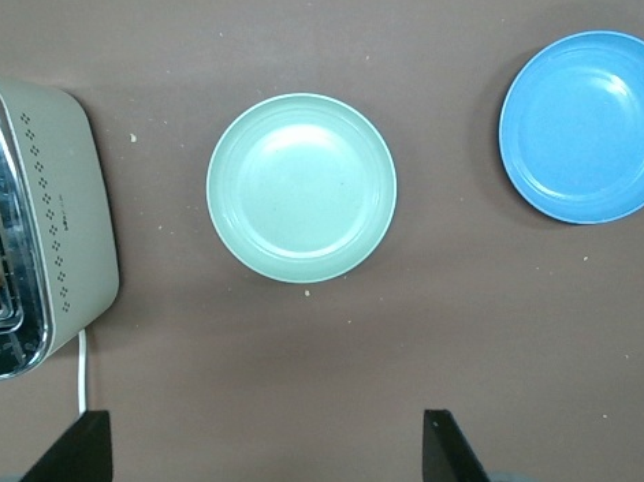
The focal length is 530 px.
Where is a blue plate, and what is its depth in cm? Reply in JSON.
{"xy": [594, 126], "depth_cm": 55.9}
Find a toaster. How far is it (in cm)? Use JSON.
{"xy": [22, 133], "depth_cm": 41.3}
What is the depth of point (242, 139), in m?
0.554
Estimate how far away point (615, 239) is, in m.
0.584
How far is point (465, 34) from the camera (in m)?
0.555
